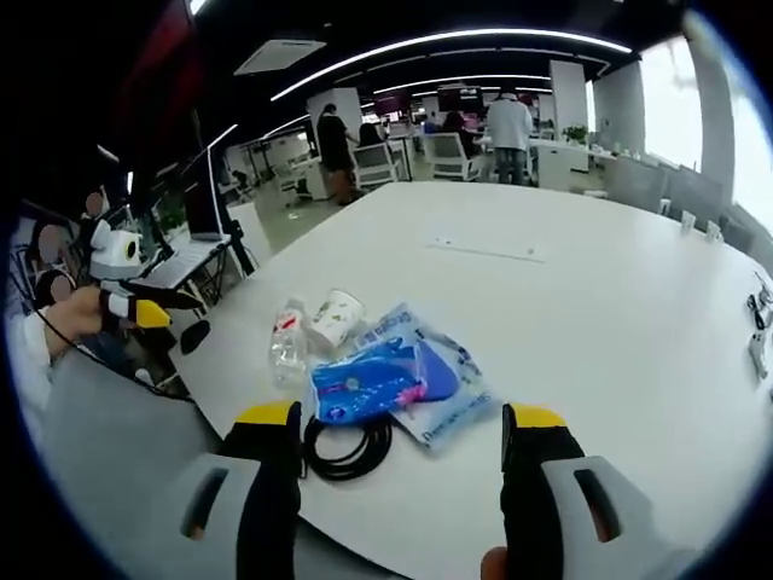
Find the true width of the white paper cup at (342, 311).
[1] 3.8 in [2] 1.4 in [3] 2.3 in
3
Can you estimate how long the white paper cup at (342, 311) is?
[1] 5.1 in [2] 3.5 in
2
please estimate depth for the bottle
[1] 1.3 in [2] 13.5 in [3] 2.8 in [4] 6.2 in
2
